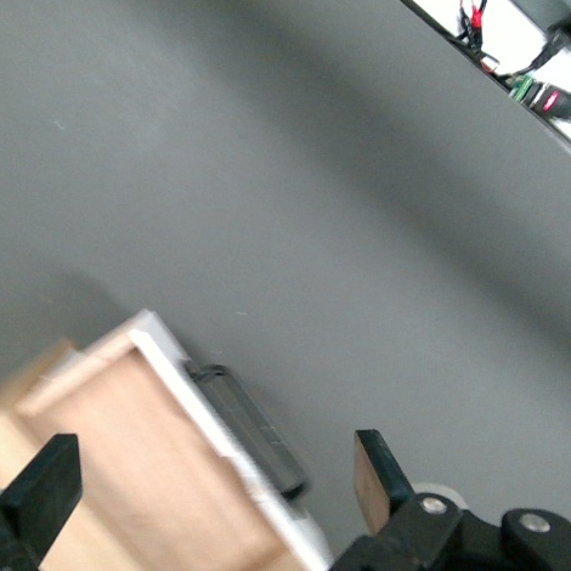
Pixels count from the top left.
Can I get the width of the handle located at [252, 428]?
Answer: 3.3 centimeters
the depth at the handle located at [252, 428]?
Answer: 47.0 centimeters
